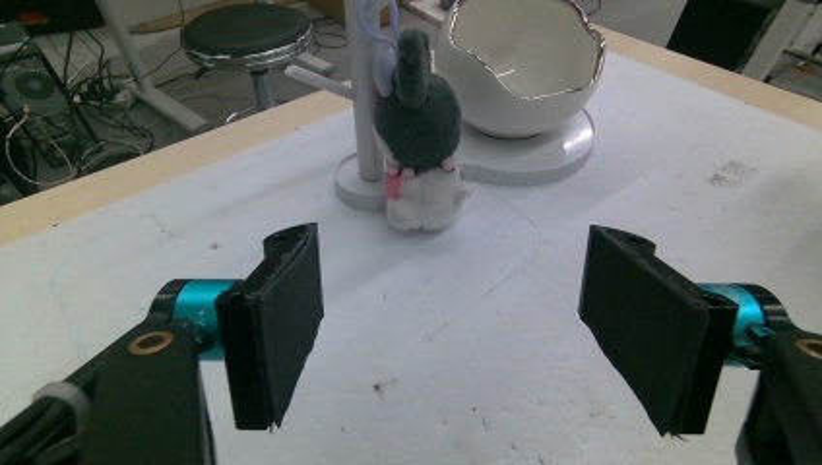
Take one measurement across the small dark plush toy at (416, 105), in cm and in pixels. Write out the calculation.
Actual size ≈ 12.4 cm
Endpoints: (406, 32), (433, 228)
Size in pixels = sqrt((433 - 406)^2 + (228 - 32)^2) = 198 px
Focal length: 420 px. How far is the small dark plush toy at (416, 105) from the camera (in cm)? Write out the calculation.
Distance = focal length * actual size / size in pixels = 420 * 12.4 / 198 = 26.3 cm
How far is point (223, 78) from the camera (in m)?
1.724
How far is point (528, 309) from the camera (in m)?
0.263
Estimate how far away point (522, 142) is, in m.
0.365
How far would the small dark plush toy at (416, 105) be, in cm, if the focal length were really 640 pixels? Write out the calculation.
Distance = focal length * actual size / size in pixels = 640 * 12.4 / 198 = 40.1 cm
